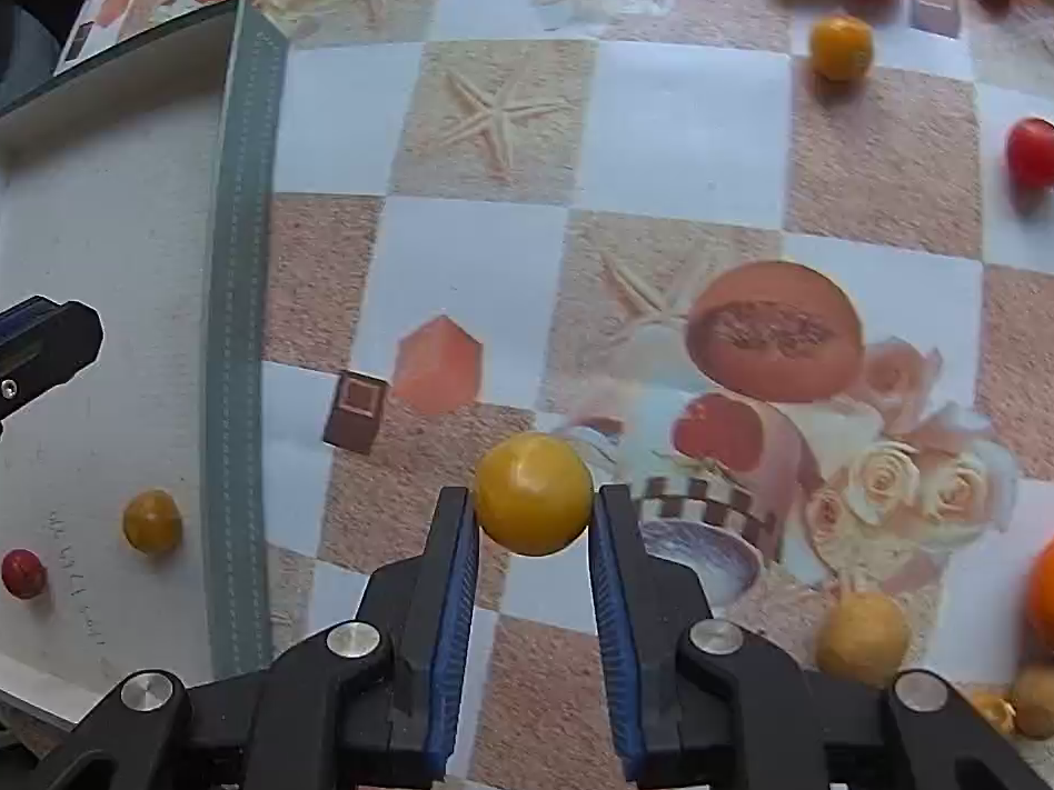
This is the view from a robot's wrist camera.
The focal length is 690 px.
If the image were rotated 180 degrees, which side of the yellow tomato at (x=533, y=491) would the small red tomato at (x=21, y=571) be on, left or right? -> Right.
Would moving the small red tomato at (x=21, y=571) a bit to the left, as the camera sees it, bring it sideways closer to the yellow tomato at (x=533, y=491)? -> No.
